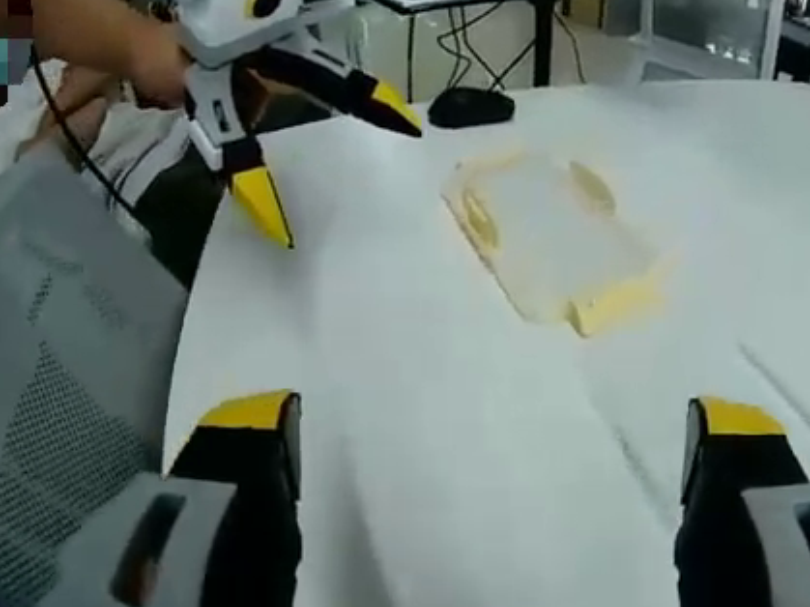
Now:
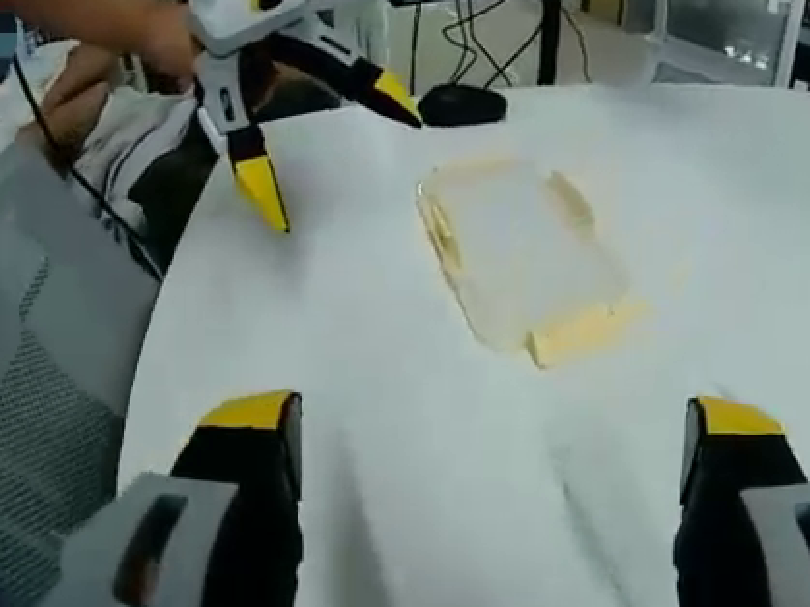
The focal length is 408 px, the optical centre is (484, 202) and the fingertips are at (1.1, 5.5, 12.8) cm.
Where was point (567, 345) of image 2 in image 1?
[605, 315]
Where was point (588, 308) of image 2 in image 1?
[619, 282]
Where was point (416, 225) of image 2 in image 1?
[445, 217]
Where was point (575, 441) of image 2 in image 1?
[621, 404]
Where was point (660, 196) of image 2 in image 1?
[668, 181]
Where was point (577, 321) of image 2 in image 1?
[611, 294]
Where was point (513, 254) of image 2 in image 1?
[543, 237]
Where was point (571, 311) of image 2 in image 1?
[604, 285]
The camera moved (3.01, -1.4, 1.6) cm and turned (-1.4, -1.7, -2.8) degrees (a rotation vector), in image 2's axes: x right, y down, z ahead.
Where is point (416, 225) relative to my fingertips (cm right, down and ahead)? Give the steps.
In image 1: (445, 217)
Lens distortion: small
Corrected for the turn = (445, 217) rotated by (1.4, 1.7, 2.8) degrees = (457, 205)
Disparity in x = 457 - 416 = 41 px
Pixels from centre = 457 - 484 = -27 px
Depth = (focal length · move right - pixels from centre · move ahead) / disparity = (408 · 3.01 - (-27) · 1.6) / 41 = (1228.08 - (-43.2)) / 41 = 1271.28 / 41 = 31.0 cm
Right of the camera = (x - centre x) · depth / focal length = (416 - 484) · 31.0 / 408 = -5.2 cm
Down from the camera = (y - centre y) · depth / focal length = (225 - 202) · 31.0 / 408 = 1.7 cm
Offset = (right, down, depth) - fingertips = (-5.2, 1.7, 31.0) - (1.1, 5.5, 12.8) = (-6.3, -3.8, 18.2) cm
If I closed now, would that point be between the fingertips? no
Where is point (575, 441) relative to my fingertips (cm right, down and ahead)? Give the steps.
In image 1: (621, 404)
Lens distortion: too large to triangulate
Estimated depth ≈ 17.3 cm
Right of the camera ≈ 4.5 cm
Down from the camera ≈ 11.8 cm
Offset = (right, down, depth) - fingertips = (4.5, 11.8, 17.3) - (1.1, 5.5, 12.8) = (3.4, 6.3, 4.5) cm
If I closed now, would that point be between the fingertips? no
